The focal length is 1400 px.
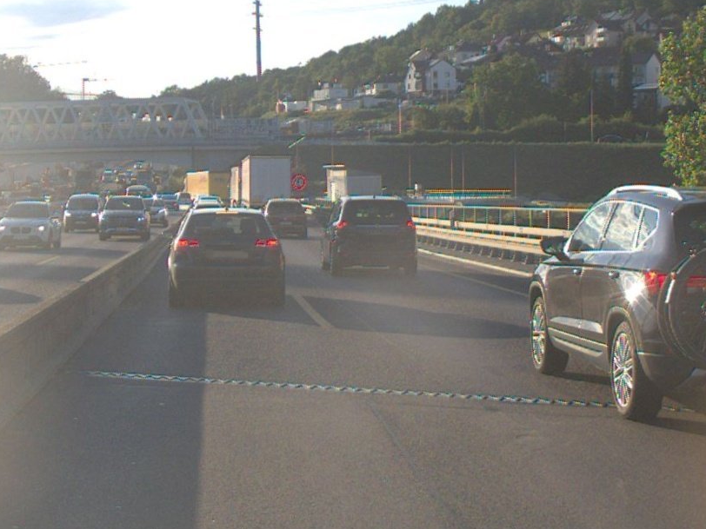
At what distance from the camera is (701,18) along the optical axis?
155 feet

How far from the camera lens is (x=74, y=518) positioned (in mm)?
6879

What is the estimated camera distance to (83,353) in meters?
14.2

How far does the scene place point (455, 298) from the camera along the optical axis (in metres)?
22.4

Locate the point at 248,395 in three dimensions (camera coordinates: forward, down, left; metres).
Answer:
(11.33, 1.01, 0.85)

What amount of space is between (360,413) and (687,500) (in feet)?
10.3

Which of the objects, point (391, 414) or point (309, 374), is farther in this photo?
point (309, 374)

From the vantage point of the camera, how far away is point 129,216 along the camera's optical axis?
185 ft

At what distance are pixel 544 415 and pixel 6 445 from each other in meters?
3.78

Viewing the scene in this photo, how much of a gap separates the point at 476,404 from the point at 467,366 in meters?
2.18

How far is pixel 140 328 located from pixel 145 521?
10.4 meters

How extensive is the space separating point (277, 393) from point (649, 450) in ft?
11.0

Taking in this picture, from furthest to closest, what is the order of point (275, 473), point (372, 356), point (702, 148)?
point (702, 148)
point (372, 356)
point (275, 473)

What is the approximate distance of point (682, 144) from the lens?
45.8 m

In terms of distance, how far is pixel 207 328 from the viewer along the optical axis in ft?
55.4

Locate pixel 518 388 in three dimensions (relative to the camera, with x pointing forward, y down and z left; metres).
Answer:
(11.51, 0.95, -1.33)

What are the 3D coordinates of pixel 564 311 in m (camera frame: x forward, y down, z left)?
(12.17, 0.38, -1.80)

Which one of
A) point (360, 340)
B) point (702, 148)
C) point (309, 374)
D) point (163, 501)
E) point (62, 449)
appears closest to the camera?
point (163, 501)

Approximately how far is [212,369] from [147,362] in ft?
2.71

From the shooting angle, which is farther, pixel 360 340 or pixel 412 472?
pixel 360 340

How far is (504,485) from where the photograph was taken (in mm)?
7831

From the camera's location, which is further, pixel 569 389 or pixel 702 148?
pixel 702 148

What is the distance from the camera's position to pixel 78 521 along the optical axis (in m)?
6.79
